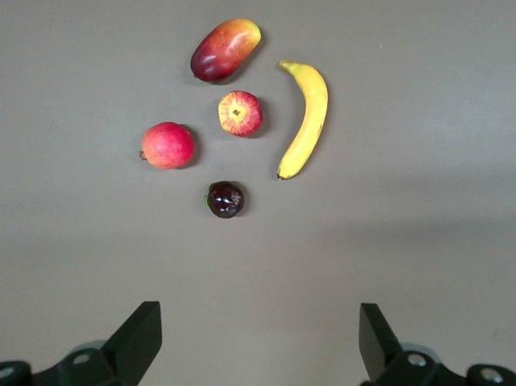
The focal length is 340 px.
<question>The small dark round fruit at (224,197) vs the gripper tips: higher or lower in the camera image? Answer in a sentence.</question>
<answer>The small dark round fruit at (224,197) is higher in the camera image.</answer>
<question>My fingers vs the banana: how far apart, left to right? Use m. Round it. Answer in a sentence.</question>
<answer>Measured sideways from the fingers, the position of the banana is 0.05 m to the right.</answer>
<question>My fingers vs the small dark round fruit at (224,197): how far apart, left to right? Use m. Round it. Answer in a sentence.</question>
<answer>Measured sideways from the fingers, the position of the small dark round fruit at (224,197) is 0.08 m to the left.</answer>
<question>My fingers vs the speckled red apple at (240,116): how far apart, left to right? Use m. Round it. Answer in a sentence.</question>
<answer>Measured sideways from the fingers, the position of the speckled red apple at (240,116) is 0.05 m to the left.</answer>
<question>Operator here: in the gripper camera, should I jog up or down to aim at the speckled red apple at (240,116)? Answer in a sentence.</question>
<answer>In the camera picture, the jaws need to travel toward the speckled red apple at (240,116) by going up.</answer>
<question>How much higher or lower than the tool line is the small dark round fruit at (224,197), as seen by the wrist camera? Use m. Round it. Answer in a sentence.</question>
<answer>In the wrist camera image, the vertical offset of the small dark round fruit at (224,197) from the gripper's pointing line is 0.02 m up.</answer>
